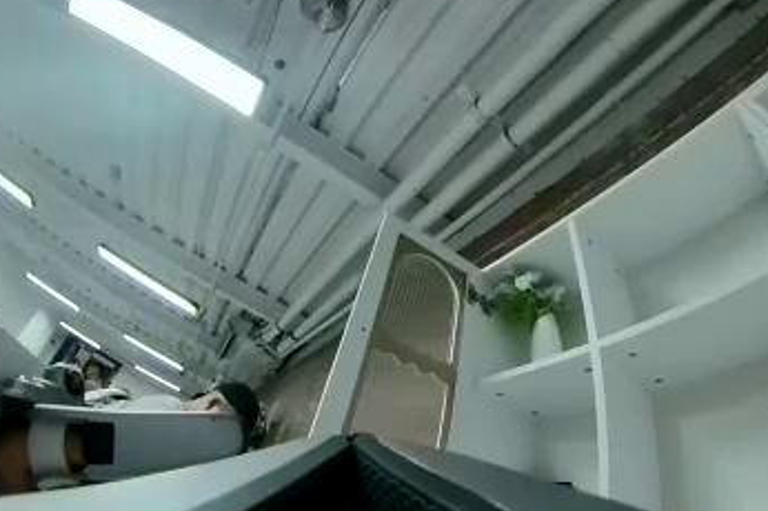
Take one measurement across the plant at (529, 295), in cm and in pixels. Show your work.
Actual size ~ 16.5 cm
Endpoints: (495, 311), (556, 283)
Size in pixels = sqrt((556 - 495)**2 + (311 - 283)**2) = 67 px
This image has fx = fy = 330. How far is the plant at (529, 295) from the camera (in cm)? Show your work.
Depth = focal length * actual size / size in pixels = 330 * 16.5 / 67 = 81.3 cm
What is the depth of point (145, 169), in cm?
231.7
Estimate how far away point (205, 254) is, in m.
3.022
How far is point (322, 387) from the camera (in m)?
2.284
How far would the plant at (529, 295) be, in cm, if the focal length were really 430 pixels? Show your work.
Depth = focal length * actual size / size in pixels = 430 * 16.5 / 67 = 105.9 cm
